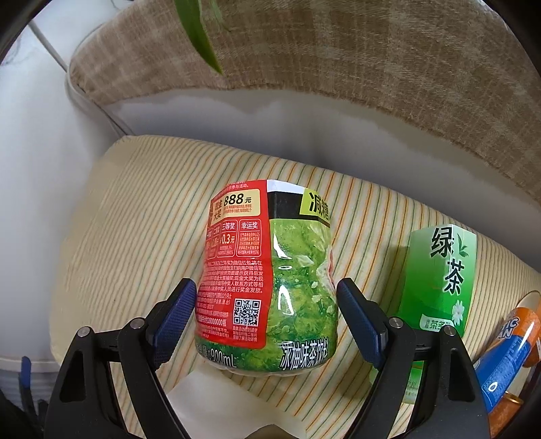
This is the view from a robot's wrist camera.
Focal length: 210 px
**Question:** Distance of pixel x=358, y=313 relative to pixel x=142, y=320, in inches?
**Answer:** 3.8 inches.

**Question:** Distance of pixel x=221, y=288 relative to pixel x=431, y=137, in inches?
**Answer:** 7.5 inches.

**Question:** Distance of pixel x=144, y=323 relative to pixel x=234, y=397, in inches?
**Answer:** 5.4 inches.

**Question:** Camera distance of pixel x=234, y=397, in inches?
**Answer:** 5.4 inches.

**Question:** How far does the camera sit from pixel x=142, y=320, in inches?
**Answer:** 2.7 inches.

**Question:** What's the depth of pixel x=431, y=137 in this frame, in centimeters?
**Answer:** 12.0 centimeters.

